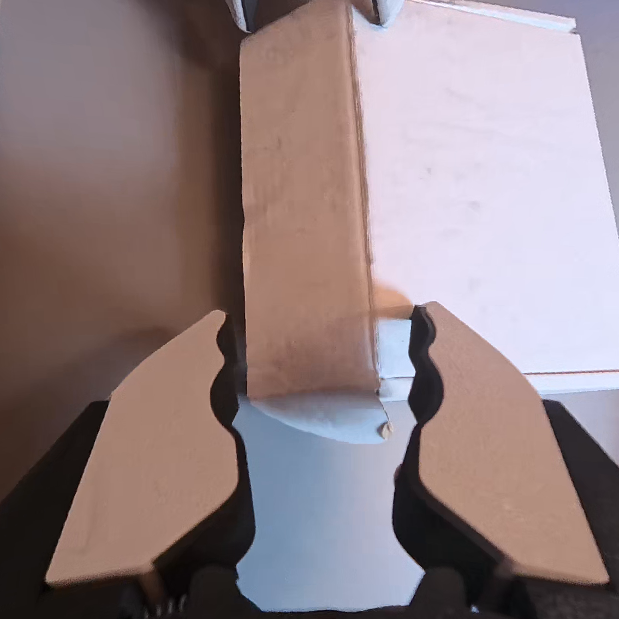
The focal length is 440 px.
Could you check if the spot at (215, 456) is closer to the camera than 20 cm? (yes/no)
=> Yes
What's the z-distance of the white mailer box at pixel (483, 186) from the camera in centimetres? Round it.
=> 16
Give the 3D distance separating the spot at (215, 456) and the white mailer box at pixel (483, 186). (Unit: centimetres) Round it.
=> 14
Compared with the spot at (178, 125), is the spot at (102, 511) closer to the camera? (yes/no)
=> Yes
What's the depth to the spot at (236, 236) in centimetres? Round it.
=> 20
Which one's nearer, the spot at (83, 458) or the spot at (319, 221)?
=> spot at (83, 458)
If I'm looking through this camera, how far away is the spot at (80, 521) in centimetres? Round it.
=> 7
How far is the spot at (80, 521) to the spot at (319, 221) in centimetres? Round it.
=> 12
